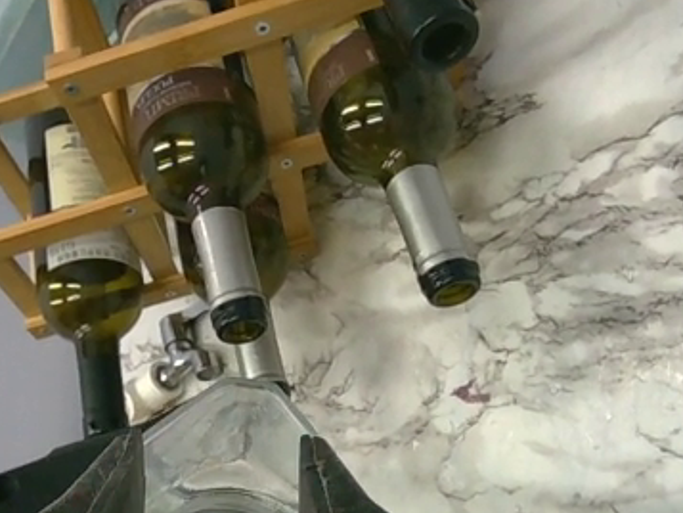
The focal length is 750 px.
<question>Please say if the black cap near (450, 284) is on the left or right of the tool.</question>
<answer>For the black cap near (450, 284), it's right.</answer>
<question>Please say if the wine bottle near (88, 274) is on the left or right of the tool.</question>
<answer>For the wine bottle near (88, 274), it's left.</answer>
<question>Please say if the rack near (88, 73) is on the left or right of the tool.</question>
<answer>For the rack near (88, 73), it's left.</answer>
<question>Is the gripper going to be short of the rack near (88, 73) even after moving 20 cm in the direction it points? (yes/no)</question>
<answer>Yes.</answer>
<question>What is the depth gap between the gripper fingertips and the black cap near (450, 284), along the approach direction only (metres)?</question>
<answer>It's 0.172 m.</answer>
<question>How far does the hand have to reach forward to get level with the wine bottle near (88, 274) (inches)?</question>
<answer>It's 11.2 in.</answer>
